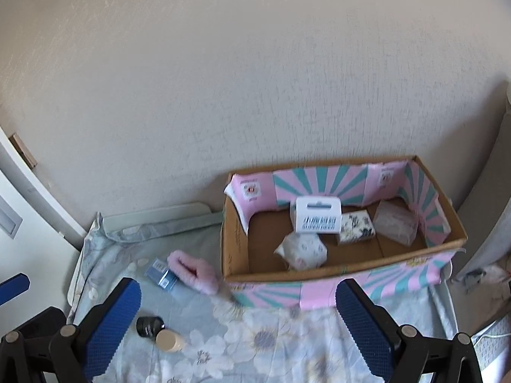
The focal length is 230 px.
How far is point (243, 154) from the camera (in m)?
0.328
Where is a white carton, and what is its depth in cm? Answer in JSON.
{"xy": [318, 216], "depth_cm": 29.0}
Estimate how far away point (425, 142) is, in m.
0.260
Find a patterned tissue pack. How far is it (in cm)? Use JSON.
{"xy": [356, 227], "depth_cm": 31.6}
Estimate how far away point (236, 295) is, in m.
0.274
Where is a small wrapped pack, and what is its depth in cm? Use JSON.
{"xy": [303, 250], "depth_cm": 29.7}
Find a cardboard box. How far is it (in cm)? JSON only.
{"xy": [235, 248], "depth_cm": 29.3}
